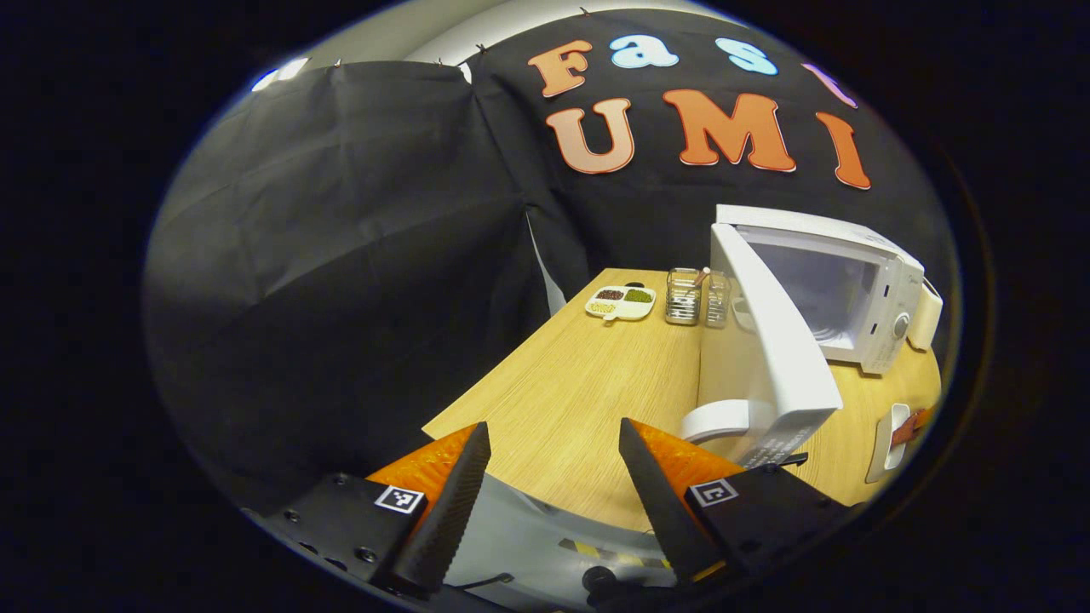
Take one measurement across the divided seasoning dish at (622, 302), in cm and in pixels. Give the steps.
True size ≈ 16.0 cm
Edge pixels: (587, 303), (654, 303)
Apparent size = 654 - 587 = 67 px
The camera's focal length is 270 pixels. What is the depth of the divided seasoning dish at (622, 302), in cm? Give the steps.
Depth = focal length * true size / apparent size = 270 * 16.0 / 67 = 64.5 cm
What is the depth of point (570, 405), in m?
0.380
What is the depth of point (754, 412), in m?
0.103
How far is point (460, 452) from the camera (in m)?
0.103
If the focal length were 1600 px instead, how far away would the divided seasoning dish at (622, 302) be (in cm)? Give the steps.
Depth = focal length * true size / apparent size = 1600 * 16.0 / 67 = 382.1 cm
